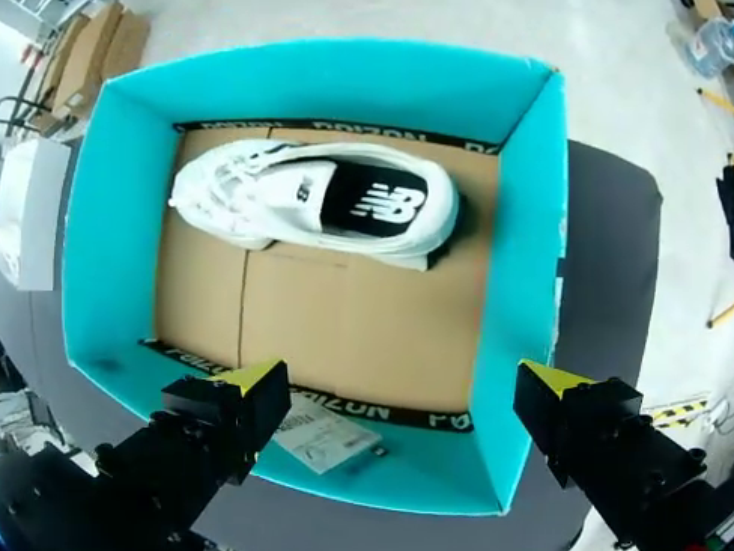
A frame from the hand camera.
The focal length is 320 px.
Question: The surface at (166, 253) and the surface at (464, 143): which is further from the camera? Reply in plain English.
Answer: Measured from the camera, the farther of the surface at (166, 253) and the surface at (464, 143) is the surface at (166, 253).

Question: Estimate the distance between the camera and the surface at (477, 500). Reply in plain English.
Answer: Along the camera's viewing axis, the surface at (477, 500) is 16.2 cm out.

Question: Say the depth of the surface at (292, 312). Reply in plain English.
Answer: By my estimate, the surface at (292, 312) is 32.4 cm from the camera.

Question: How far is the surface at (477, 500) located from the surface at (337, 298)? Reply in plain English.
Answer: Measured in 3D, the distance from the surface at (477, 500) to the surface at (337, 298) is 22.2 cm.

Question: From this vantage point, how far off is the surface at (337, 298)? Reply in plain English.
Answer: Along the camera's viewing axis, the surface at (337, 298) is 31.6 cm out.

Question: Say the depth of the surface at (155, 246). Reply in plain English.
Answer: From the lens, the surface at (155, 246) is about 34.0 cm away.

